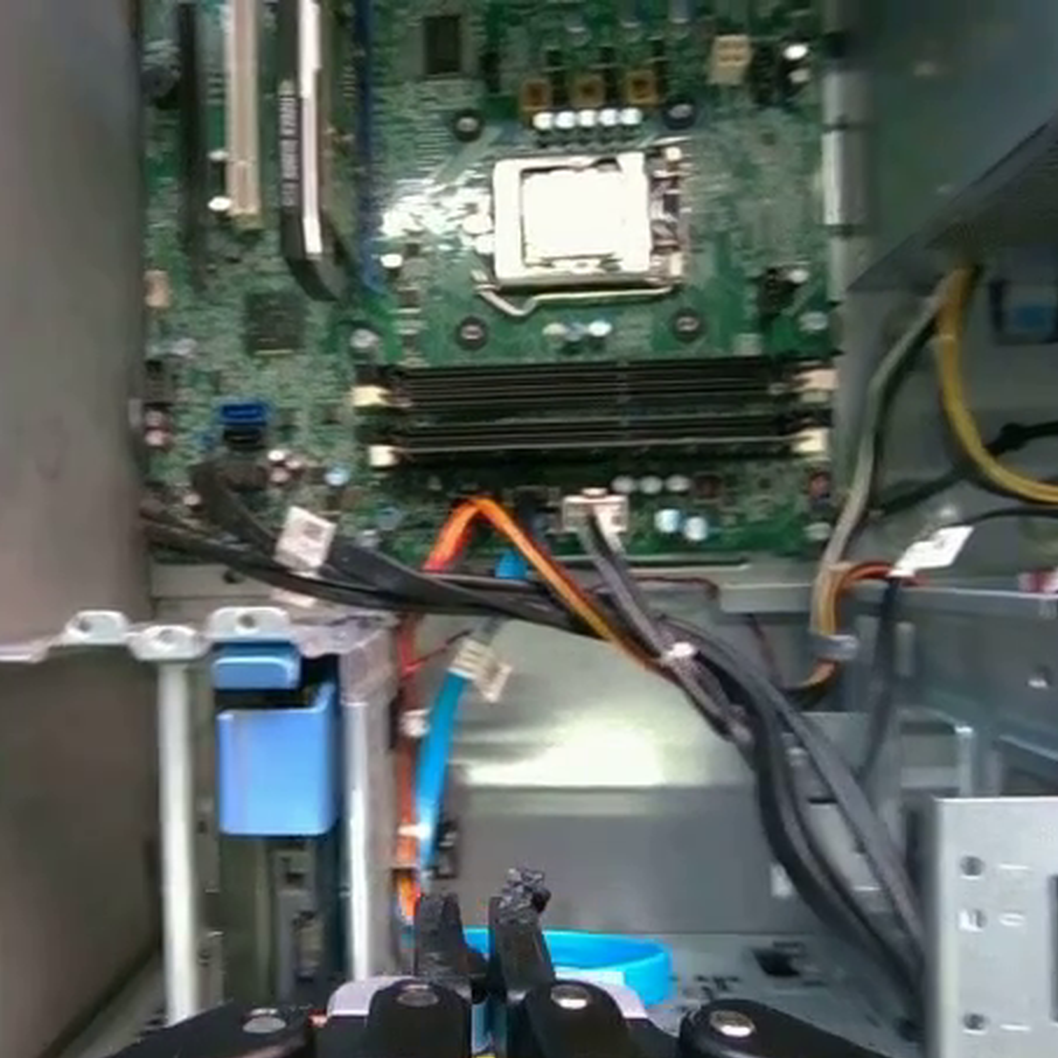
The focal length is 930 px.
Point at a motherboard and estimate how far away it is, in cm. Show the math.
Location: (479, 246)
Edges: (145, 281), (825, 281)
Size in pixels = 825 - 145 = 680 px
Actual size: about 24.4 cm
Depth = focal length * actual size / size in pixels = 930 * 24.4 / 680 = 33.4 cm
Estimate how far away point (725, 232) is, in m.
0.323
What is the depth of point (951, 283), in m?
0.306
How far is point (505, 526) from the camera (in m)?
0.290
